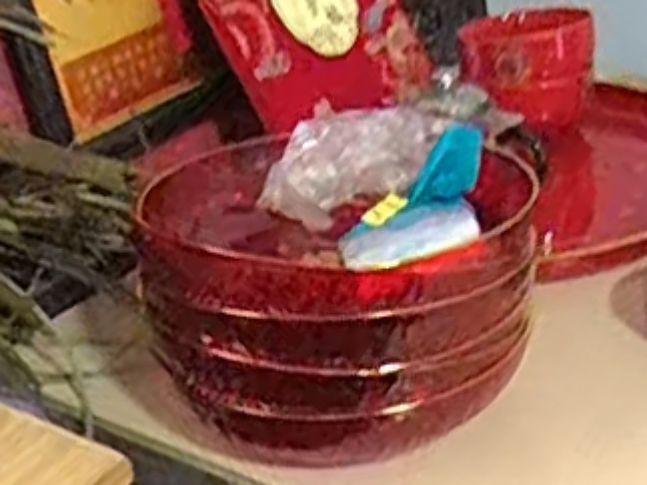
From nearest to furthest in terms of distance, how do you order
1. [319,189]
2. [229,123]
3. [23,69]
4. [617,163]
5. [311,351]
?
[311,351], [319,189], [23,69], [229,123], [617,163]

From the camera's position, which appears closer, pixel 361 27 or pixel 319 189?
pixel 319 189

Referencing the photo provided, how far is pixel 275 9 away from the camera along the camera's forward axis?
0.834 m

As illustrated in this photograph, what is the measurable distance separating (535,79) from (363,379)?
1.346 ft

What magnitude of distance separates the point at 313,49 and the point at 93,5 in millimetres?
167

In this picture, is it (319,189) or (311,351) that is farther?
(319,189)

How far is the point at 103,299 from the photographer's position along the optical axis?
2.399 feet

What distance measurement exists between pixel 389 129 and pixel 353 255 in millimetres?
84

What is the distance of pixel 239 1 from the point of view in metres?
0.814

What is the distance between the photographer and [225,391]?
0.569 metres

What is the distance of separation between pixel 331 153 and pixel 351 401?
157 mm

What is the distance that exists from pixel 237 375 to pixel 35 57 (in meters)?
0.280

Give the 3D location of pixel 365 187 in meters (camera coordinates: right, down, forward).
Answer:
(0.024, -0.031, 0.657)

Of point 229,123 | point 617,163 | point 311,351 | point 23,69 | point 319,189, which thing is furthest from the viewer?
point 617,163

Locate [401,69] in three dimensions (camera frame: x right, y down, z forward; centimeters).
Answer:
(6.2, -13.7, 92.0)

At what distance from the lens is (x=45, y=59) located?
2.386 ft

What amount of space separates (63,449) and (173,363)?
8.1cm

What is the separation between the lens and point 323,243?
67.0 centimetres

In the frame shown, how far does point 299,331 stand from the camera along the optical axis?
53.6 centimetres

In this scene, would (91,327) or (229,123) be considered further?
(229,123)

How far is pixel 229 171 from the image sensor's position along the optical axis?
693mm

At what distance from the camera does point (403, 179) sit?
65.6cm

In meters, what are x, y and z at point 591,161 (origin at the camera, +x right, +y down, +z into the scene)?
(0.208, -0.063, 0.904)
